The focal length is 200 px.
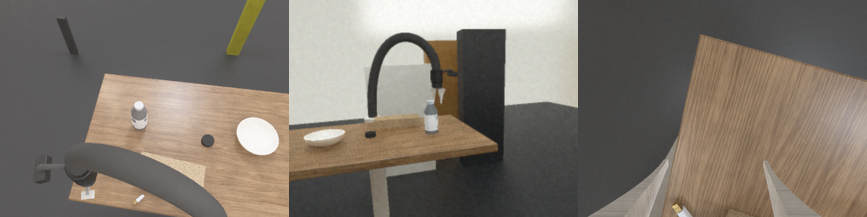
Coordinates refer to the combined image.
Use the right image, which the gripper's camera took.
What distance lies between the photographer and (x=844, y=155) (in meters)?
0.244

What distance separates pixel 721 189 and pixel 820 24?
3.351 feet

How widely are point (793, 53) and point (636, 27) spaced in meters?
0.817

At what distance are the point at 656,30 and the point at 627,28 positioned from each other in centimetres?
15.1

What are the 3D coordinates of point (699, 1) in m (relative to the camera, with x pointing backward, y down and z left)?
(-0.985, -0.521, 0.110)

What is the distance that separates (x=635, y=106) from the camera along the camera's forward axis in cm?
116.3

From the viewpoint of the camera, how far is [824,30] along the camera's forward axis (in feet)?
3.296

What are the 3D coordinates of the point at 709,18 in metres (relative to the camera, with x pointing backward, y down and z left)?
(-1.007, -0.445, 0.063)

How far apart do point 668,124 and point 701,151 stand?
0.984m

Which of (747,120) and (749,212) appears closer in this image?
(747,120)

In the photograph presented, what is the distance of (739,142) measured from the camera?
244 millimetres

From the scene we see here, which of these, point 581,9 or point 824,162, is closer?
point 824,162

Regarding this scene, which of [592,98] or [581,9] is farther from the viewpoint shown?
[592,98]

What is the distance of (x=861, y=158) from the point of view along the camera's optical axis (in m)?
0.245

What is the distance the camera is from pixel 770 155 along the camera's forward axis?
248 mm

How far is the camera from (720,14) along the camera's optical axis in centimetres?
100.0

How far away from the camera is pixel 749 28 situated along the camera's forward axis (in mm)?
1014
